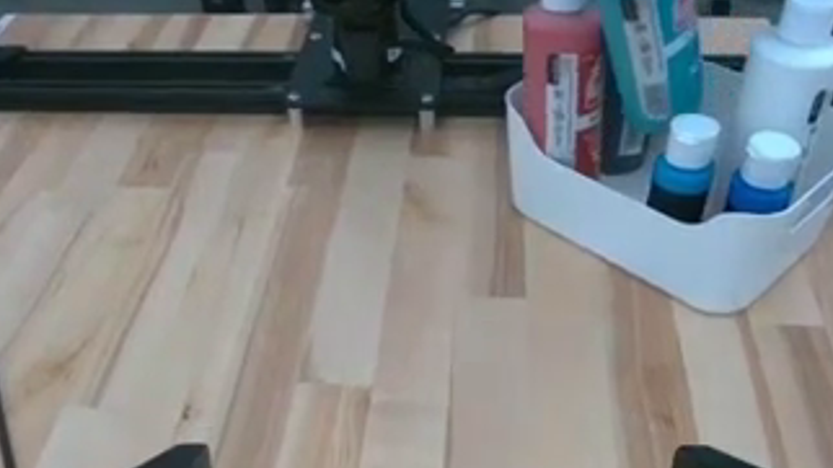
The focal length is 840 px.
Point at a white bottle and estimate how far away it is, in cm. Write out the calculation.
Location: (795, 78)
Opposite edges: (747, 70), (831, 94)
Apparent span = √((831 - 747)² + (94 - 70)²) = 87 px
True span ≈ 4.7 cm
Distance = focal length · true span / apparent span = 840 · 4.7 / 87 = 45.4 cm
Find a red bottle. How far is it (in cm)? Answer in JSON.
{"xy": [562, 86], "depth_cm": 50.8}
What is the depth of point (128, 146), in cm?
68.0
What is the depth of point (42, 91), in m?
0.720
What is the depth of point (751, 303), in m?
0.516
